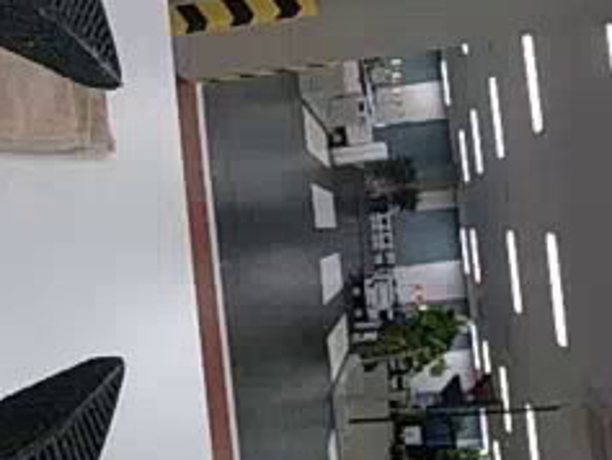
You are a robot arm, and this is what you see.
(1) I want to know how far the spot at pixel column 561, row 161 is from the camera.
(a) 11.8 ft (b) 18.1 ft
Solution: (b) 18.1 ft
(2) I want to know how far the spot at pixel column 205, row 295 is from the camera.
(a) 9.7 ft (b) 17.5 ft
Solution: (a) 9.7 ft
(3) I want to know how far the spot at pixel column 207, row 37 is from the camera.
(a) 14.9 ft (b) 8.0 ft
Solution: (b) 8.0 ft
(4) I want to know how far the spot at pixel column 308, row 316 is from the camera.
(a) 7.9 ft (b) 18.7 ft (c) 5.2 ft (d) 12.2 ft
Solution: (b) 18.7 ft
